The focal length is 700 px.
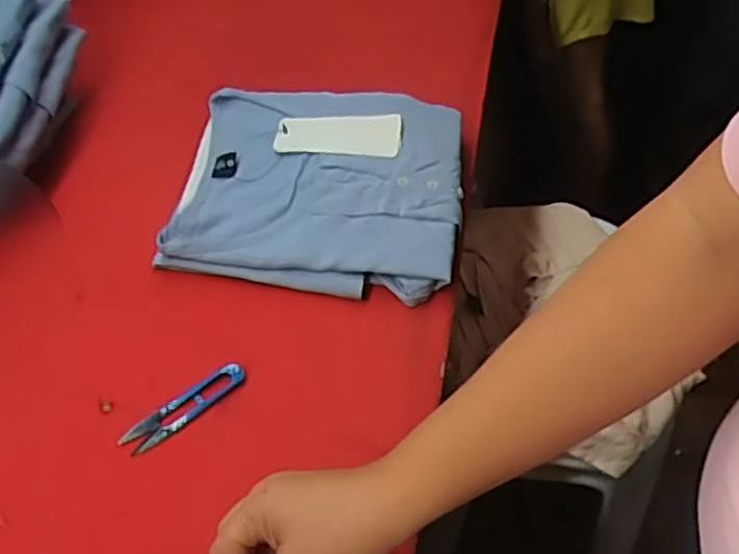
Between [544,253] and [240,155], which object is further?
[544,253]

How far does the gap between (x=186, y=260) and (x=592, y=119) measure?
95.7cm

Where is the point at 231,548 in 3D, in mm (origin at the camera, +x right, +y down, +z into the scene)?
(-84, 165, 428)

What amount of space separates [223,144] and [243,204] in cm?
8.5

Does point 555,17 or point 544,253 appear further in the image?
point 555,17

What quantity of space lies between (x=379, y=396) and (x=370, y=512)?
0.504 ft

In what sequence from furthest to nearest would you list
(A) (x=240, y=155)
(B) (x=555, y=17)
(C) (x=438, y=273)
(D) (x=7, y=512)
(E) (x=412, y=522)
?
1. (B) (x=555, y=17)
2. (A) (x=240, y=155)
3. (C) (x=438, y=273)
4. (D) (x=7, y=512)
5. (E) (x=412, y=522)

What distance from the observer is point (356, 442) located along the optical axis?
1.750 ft

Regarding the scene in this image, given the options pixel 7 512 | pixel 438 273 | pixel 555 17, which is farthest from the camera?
pixel 555 17

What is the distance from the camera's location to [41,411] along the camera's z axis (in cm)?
55.3

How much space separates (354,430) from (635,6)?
3.182ft

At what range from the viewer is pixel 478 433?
0.40 m

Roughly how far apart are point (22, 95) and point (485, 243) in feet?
1.75

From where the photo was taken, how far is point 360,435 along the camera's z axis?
0.54 m

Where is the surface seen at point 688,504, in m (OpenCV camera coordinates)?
(0.532, 0.379, 1.173)

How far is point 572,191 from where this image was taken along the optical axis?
4.748ft

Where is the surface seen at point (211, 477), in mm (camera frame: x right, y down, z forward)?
(-116, 148, 519)

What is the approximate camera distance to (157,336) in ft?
1.97

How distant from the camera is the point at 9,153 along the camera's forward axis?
0.63 m

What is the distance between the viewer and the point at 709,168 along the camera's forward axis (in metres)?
0.36

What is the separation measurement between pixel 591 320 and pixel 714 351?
0.07 m

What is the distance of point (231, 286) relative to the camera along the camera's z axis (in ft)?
2.05
